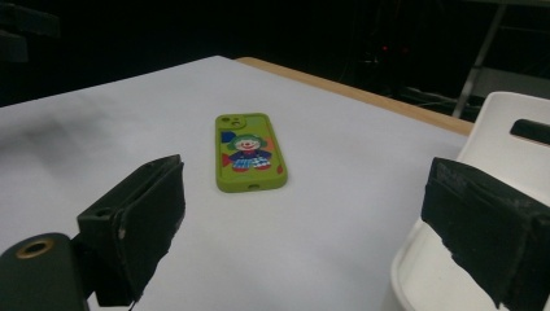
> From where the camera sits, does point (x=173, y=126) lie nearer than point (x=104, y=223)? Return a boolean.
False
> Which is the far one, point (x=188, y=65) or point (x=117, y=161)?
Point (x=188, y=65)
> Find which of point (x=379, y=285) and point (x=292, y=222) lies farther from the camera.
Point (x=292, y=222)
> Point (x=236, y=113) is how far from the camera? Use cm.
Around 43.7 cm
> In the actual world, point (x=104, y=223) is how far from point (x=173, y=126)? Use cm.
Around 36.5 cm
